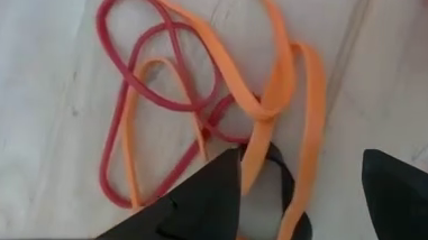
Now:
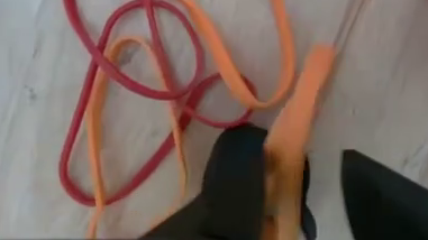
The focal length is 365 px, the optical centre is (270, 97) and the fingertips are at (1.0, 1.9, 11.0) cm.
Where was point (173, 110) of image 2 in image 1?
[196, 120]
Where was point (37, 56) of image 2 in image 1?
[77, 78]
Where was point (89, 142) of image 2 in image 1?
[124, 152]
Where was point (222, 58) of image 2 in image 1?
[231, 73]
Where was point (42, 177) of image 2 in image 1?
[85, 184]
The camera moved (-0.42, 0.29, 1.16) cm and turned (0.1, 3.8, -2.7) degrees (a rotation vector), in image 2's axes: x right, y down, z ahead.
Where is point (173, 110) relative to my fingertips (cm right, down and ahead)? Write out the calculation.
Same point in image 1: (196, 120)
Lens distortion: small
Corrected for the turn = (196, 120) rotated by (-0.1, -3.8, 2.7) degrees = (169, 117)
Parallax in y = 117 − 110 = 7 px, too small to triangulate
Depth by eye ≈ 12.0 cm
Right of the camera = (x − centre x) × depth ÷ focal length = (173 − 270) × 12.0 ÷ 365 = -3.2 cm
Down from the camera = (y − centre y) × depth ÷ focal length = (110 − 97) × 12.0 ÷ 365 = 0.4 cm
From the fingertips = (right, down, depth) − fingertips = (-3.2, 0.4, 12.0) − (1.0, 1.9, 11.0) = (-4.2, -1.5, 1.0) cm
Between the fingers? maybe
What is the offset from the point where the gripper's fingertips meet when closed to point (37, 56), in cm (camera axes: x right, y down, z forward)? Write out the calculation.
Same point in image 1: (77, 78)
Lens distortion: small
Corrected for the turn = (77, 78) rotated by (-0.1, -3.8, 2.7) degrees = (46, 68)
Parallax in y = 68 − 56 = 12 px
Pixels from centre = 68 − 97 = -29 px
Depth = (focal length × move down − pixels from centre × move ahead) ÷ parallax = (365 × 0.29 − (-29) × 1.16) ÷ 12 = (105.85 − (-33.64)) ÷ 12 = 139.49 ÷ 12 = 11.6 cm
Right of the camera = (x − centre x) × depth ÷ focal length = (37 − 270) × 11.6 ÷ 365 = -7.4 cm
Down from the camera = (y − centre y) × depth ÷ focal length = (56 − 97) × 11.6 ÷ 365 = -1.3 cm
From the fingertips = (right, down, depth) − fingertips = (-7.4, -1.3, 11.6) − (1.0, 1.9, 11.0) = (-8.4, -3.2, 0.6) cm
Between the fingers? no
